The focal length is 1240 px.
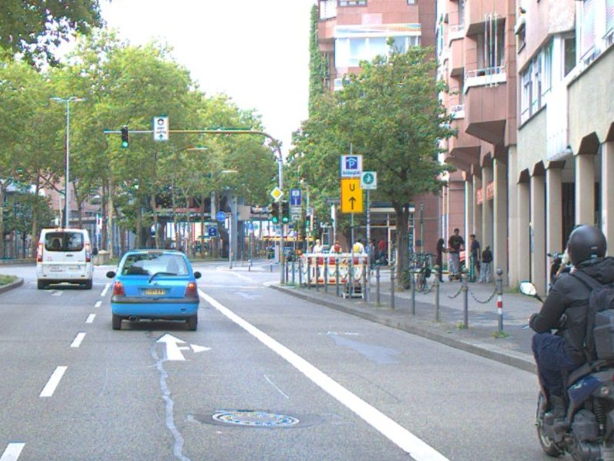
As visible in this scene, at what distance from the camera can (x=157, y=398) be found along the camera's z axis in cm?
1194

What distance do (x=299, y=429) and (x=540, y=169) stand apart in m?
24.4

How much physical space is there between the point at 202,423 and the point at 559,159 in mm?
21405

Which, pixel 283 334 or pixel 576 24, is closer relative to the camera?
pixel 283 334

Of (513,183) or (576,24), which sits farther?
(513,183)

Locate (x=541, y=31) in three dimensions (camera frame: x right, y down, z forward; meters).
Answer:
(5.89, -4.79, 32.04)

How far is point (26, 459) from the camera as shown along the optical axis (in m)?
8.55

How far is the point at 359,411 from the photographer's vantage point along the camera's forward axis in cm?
1139

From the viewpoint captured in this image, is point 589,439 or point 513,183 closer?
point 589,439

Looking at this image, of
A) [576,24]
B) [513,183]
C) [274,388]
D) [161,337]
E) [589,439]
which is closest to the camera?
[589,439]

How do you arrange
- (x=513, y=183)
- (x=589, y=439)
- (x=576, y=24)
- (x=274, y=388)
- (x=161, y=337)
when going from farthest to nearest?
(x=513, y=183)
(x=576, y=24)
(x=161, y=337)
(x=274, y=388)
(x=589, y=439)

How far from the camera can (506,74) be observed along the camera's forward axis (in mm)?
38145

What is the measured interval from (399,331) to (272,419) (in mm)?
11120

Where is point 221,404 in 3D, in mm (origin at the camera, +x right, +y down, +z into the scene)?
(-807, 1563, 11614)

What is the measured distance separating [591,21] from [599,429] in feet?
61.4

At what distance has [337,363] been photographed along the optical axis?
622 inches

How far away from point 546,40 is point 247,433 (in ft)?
79.0

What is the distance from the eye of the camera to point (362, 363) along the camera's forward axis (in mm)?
15891

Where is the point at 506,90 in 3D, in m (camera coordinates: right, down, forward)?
(5.99, -4.02, 38.19)

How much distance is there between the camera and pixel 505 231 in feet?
140

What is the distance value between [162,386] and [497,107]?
27159 mm

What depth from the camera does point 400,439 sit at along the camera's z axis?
9.80 m

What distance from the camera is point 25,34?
38.1 m
